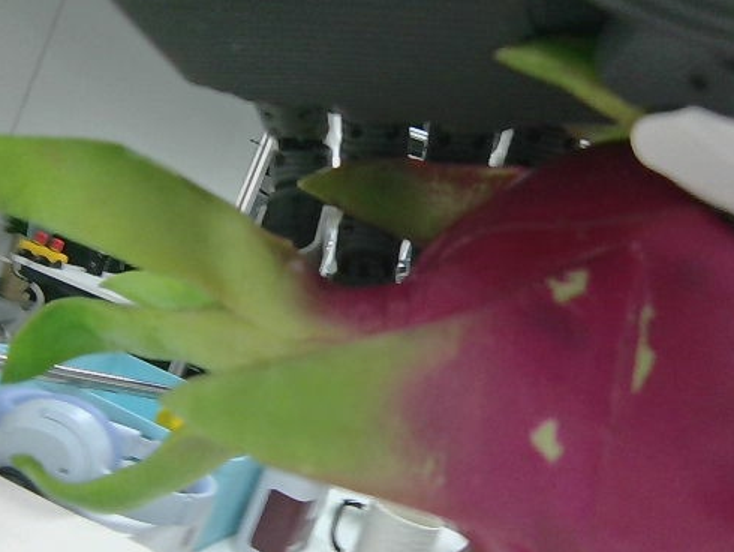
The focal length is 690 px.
* **camera range to pixel <387, 432>:** 3 in
* **viewer distance to pixel <469, 299>:** 3 in
* **distance camera to pixel <694, 249>:** 3 in
* **depth reading for pixel <361, 332>:** 4 in
* **sensor-to-pixel <340, 386> distance:** 4 in
